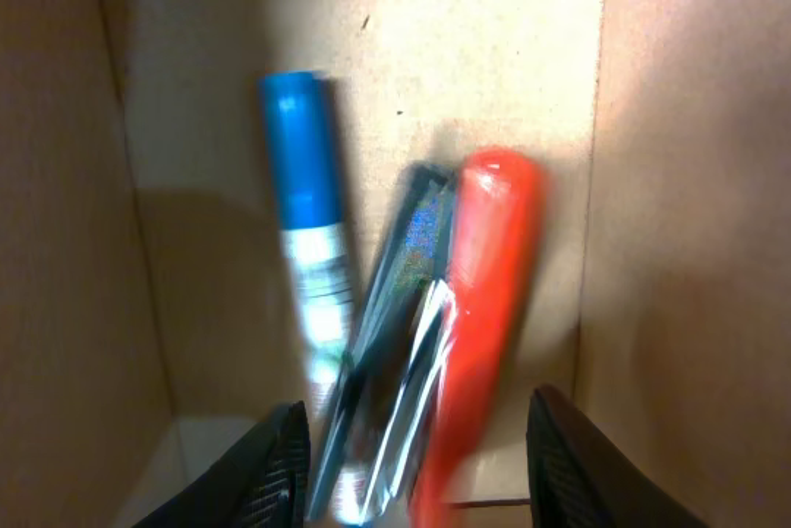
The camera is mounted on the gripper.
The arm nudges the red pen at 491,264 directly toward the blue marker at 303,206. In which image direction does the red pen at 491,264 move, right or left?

left

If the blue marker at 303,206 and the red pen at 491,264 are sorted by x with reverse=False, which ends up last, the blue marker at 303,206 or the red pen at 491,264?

the red pen

